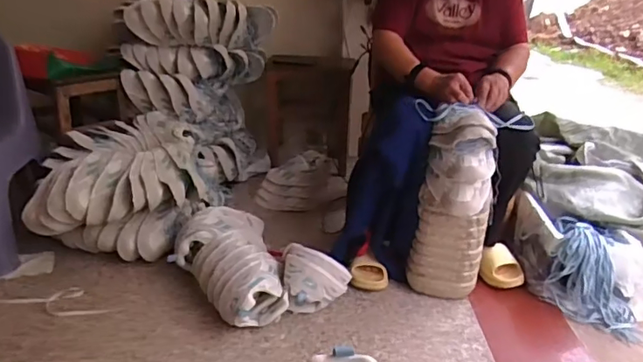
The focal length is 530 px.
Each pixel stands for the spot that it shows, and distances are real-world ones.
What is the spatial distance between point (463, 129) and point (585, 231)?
1.385ft

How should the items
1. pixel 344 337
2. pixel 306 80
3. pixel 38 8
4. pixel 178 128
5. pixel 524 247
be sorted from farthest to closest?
pixel 38 8 → pixel 306 80 → pixel 178 128 → pixel 524 247 → pixel 344 337

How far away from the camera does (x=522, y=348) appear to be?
45.79 inches

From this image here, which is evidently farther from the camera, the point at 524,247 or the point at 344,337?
the point at 524,247

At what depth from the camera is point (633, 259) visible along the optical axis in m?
1.28

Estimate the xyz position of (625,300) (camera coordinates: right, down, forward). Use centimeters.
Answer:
(73.4, 28.7, 128.7)

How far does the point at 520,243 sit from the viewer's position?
4.712 feet

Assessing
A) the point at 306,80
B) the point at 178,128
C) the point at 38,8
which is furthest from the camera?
the point at 38,8

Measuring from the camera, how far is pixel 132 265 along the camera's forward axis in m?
1.42

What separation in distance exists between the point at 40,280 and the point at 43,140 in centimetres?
50.6

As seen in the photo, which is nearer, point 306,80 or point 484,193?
point 484,193

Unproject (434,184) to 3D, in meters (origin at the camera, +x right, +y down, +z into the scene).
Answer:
(0.259, 0.009, 1.222)

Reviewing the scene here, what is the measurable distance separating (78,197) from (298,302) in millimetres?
619

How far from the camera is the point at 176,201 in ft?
4.73

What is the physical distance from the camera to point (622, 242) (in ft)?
4.39

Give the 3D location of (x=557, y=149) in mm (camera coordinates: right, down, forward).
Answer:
(798, -108, 1803)

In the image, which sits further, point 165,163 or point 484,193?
point 165,163

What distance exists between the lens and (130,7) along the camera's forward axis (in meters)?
1.61

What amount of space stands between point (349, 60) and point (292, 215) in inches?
23.32

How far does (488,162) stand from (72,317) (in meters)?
1.01

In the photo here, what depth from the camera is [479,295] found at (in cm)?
134.2

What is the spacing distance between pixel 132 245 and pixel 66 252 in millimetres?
220

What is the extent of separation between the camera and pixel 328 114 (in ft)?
6.40
